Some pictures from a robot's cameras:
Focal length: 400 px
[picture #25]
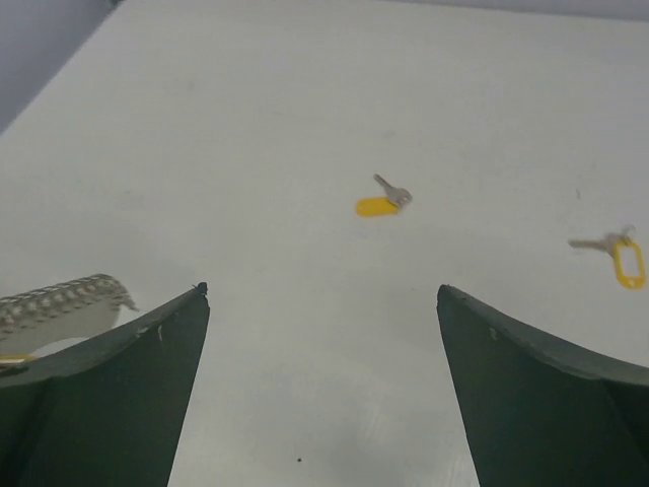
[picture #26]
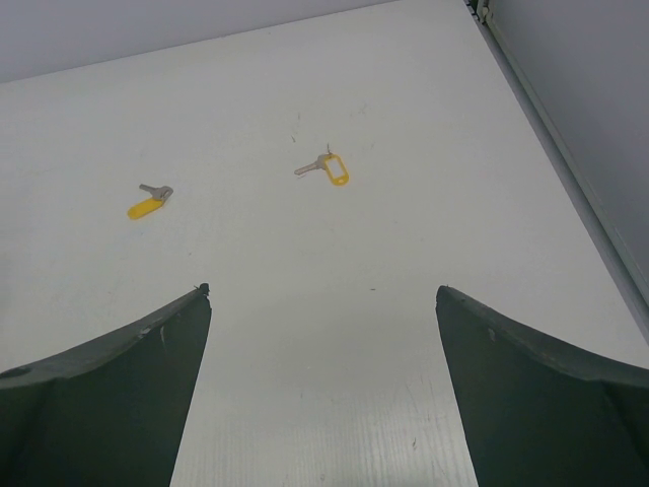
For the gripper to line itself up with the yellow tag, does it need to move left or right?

Left.

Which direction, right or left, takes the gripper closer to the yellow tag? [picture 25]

Right.

